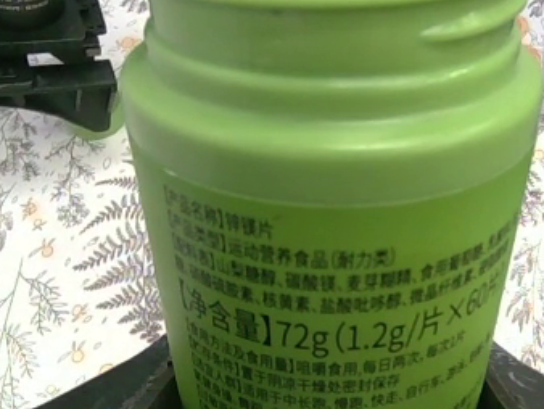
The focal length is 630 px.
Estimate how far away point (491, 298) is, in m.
0.080
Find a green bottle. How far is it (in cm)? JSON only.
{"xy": [332, 84], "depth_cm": 5.6}
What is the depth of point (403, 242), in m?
0.064
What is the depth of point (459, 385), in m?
0.085
